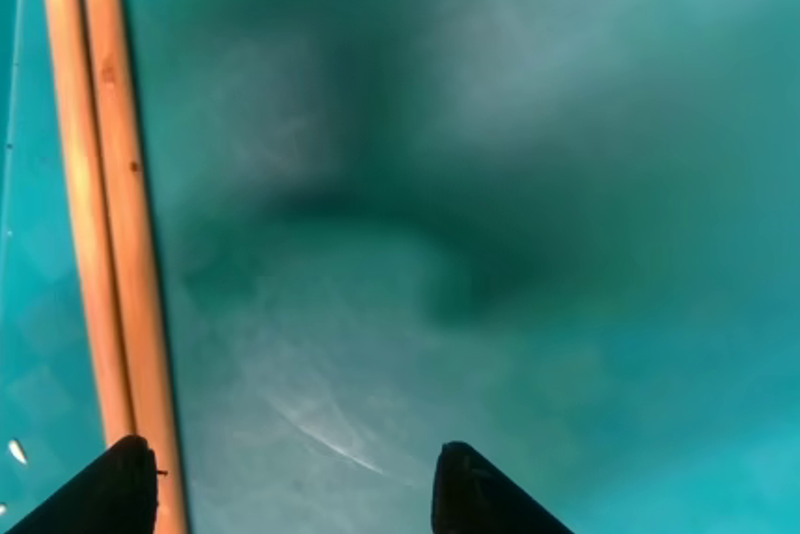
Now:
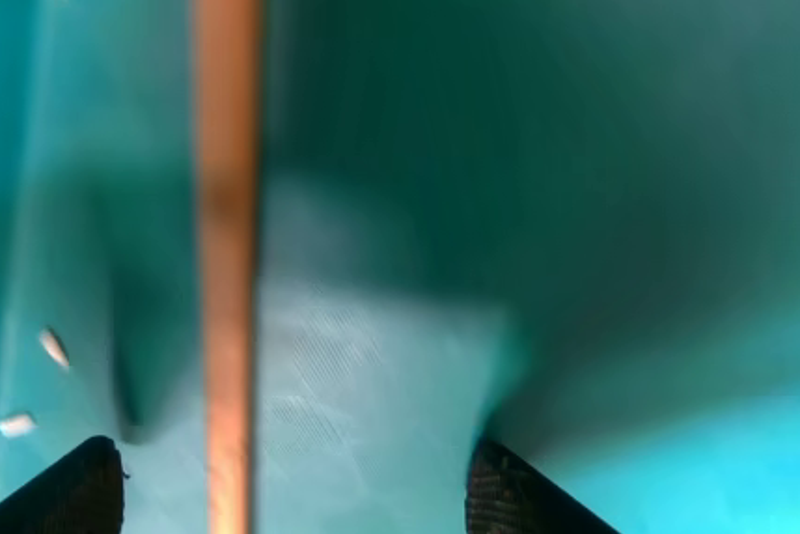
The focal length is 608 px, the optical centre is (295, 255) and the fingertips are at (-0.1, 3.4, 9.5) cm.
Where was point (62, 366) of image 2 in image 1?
[22, 462]
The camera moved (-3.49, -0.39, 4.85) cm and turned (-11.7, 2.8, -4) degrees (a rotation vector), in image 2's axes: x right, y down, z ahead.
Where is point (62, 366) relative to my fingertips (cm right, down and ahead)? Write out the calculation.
Match in image 1: (22, 462)
Lens distortion: small
Without the rotation = (22, 462) rotated by (11.7, -2.8, 4) degrees = (-11, 314)
Parallax in x = -11 - 62 = -73 px
Pixels from centre = -11 - 295 = -306 px
Depth = (focal length × move right - pixels from centre × move ahead) / parallax = (608 × (-3.49) - (-306) × 4.85) / (-73) = (-2121.92 - (-1484.1)) / (-73) = -637.82 / (-73) = 8.7 cm
Right of the camera = (x - centre x) × depth / focal length = (62 - 295) × 8.7 / 608 = -3.3 cm
Down from the camera = (y - centre y) × depth / focal length = (366 - 255) × 8.7 / 608 = 1.6 cm
From the fingertips = (right, down, depth) - fingertips = (-3.3, 1.6, 8.7) - (-0.1, 3.4, 9.5) = (-3.2, -1.8, -0.8) cm
Between the fingers? no
